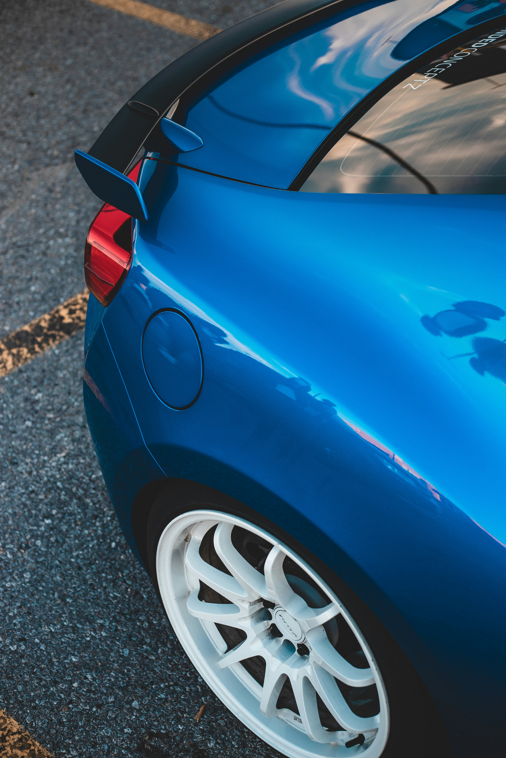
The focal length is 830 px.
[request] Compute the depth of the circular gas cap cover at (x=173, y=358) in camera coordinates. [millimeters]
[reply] About 1360 mm.
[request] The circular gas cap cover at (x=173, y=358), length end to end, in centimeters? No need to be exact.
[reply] around 17 cm
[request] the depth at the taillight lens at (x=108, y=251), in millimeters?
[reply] Close to 1481 mm.
